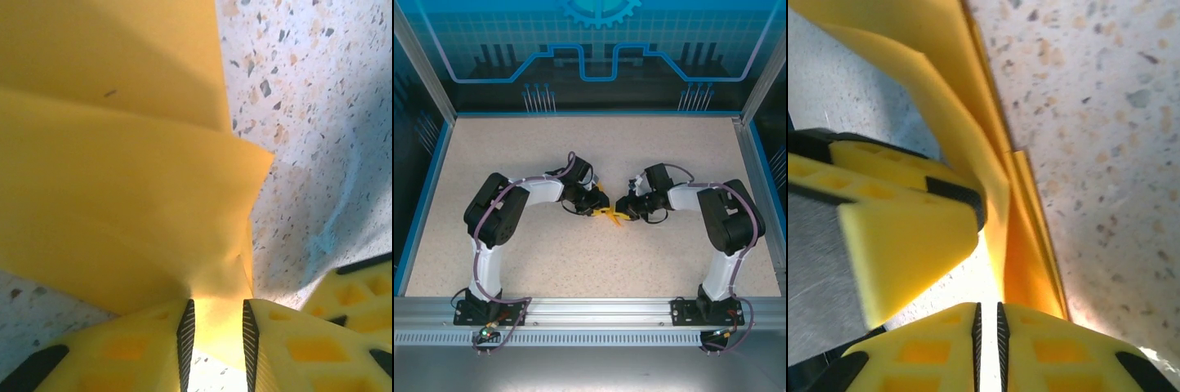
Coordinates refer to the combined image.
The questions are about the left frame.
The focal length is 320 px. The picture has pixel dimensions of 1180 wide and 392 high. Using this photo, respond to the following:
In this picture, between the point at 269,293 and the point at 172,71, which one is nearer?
the point at 172,71

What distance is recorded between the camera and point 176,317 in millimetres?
76

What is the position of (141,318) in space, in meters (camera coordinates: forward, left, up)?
(0.075, 0.013, -0.029)

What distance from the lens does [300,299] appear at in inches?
6.17

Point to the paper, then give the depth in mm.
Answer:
(98, 163), 58 mm

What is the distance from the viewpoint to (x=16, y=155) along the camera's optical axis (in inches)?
1.97

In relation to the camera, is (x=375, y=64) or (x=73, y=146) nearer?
(x=73, y=146)

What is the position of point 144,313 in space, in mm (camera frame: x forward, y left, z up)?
(78, 12, -29)

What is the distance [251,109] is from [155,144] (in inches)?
1.14

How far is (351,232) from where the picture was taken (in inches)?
6.60

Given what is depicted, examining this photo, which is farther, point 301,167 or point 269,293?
point 269,293

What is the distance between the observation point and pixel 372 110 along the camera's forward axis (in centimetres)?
12.4

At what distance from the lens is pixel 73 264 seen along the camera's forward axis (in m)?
0.064

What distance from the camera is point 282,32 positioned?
0.246 ft

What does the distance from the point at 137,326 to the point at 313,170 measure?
79 mm

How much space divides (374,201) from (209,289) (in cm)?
12.6

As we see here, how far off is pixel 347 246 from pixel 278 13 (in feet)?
0.455

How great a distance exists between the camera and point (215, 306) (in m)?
0.101
